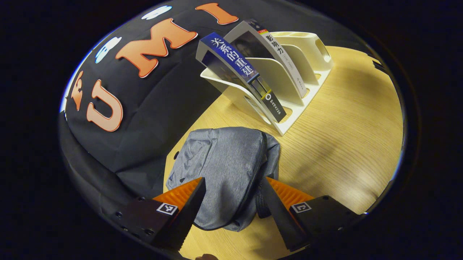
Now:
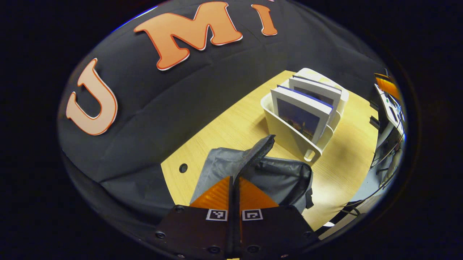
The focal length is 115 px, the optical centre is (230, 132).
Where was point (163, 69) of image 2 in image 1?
[144, 76]
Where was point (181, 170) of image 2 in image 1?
[174, 157]
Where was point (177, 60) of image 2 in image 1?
[151, 68]
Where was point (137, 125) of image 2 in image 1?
[138, 119]
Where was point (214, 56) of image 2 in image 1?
[179, 56]
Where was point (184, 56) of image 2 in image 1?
[155, 64]
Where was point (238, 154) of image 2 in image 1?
[206, 132]
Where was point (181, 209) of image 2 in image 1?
on the gripper
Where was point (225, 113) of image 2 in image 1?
[214, 101]
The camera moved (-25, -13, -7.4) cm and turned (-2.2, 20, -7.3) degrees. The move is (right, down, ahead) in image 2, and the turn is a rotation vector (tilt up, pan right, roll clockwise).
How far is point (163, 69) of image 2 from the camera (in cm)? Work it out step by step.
Match in image 1: (144, 76)
Lens distortion: too large to triangulate
Depth by eye ~ 28.0 cm
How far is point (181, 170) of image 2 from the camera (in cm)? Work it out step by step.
Match in image 1: (174, 157)
Lens distortion: too large to triangulate
Depth by eye ~ 49.8 cm
